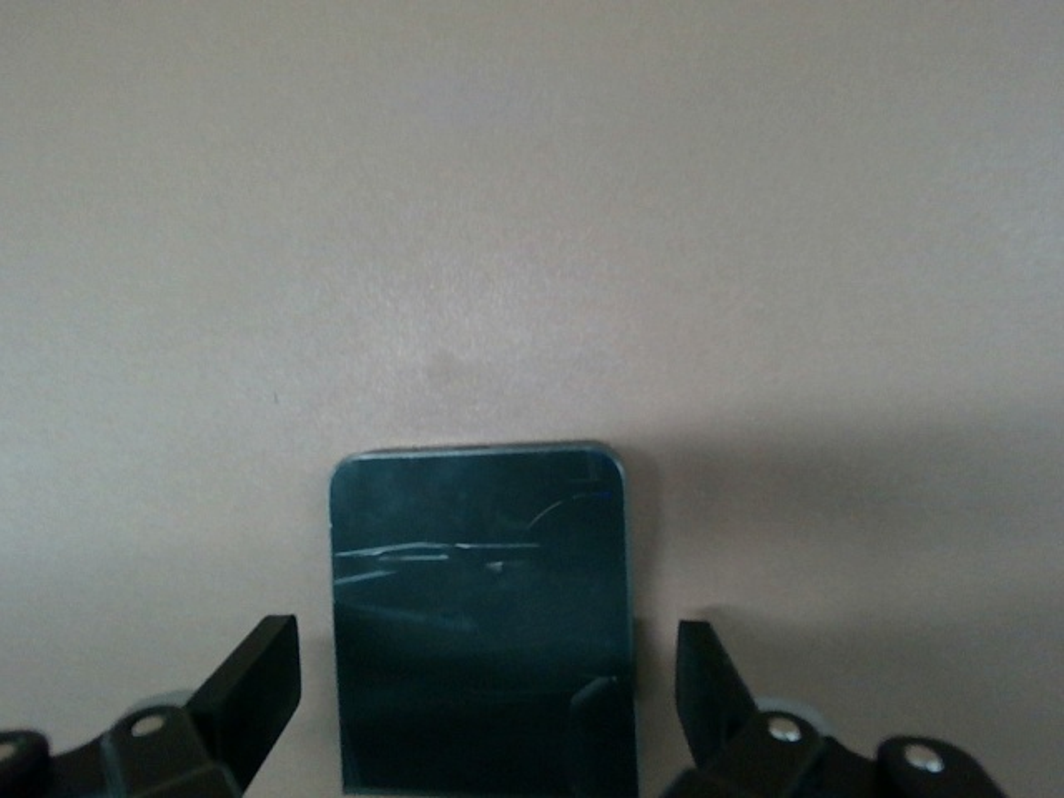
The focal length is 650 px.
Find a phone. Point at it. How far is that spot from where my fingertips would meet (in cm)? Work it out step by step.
Where the fingertips would meet: pixel (493, 635), depth ≈ 16.4 cm
Phone: pixel (486, 657), depth ≈ 15.5 cm
Ahead = object depth - fingertip depth = 15.5 - 16.4 = -0.9 cm
Right of the fingertips ≈ -0.1 cm
Down from the fingertips ≈ 0.2 cm
Total distance = √(ahead² + right² + down²) = √((-0.9)² + (-0.1)² + 0.2²) = 0.9 cm
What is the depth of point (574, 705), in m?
0.151
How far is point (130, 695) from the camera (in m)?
0.181
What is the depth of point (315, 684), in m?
0.173
